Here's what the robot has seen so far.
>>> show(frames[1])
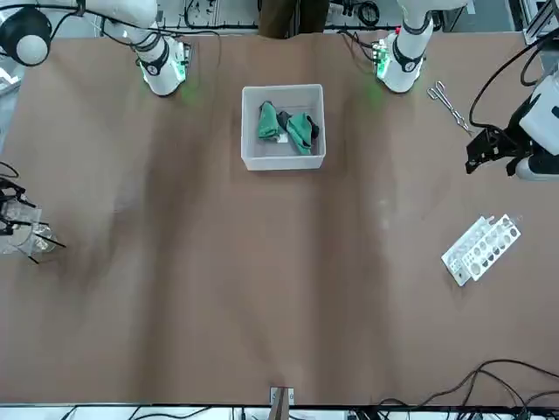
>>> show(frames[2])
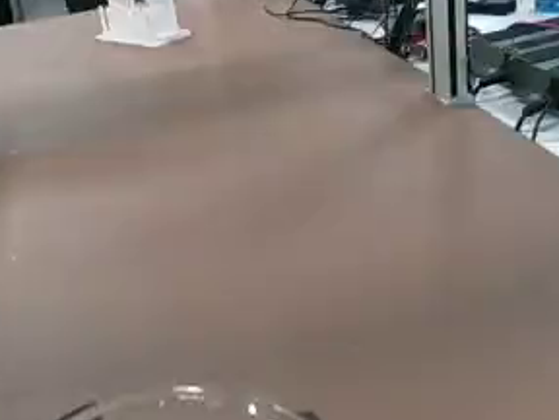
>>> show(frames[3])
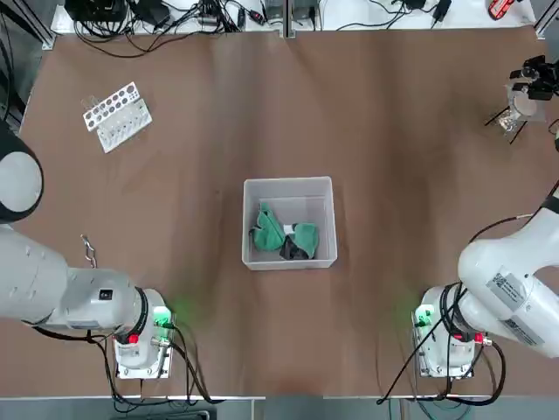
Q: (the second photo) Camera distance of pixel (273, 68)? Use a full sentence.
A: Pixel (273, 68) has a depth from the camera of 124.9 cm.
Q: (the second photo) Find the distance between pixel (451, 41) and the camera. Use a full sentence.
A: Pixel (451, 41) appears at a camera distance of 95.5 cm.
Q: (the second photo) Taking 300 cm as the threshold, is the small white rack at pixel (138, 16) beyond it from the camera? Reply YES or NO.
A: NO.
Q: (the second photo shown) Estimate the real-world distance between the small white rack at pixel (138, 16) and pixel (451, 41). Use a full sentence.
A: The estimated distance from pixel (451, 41) to the small white rack at pixel (138, 16) is 76.4 cm.
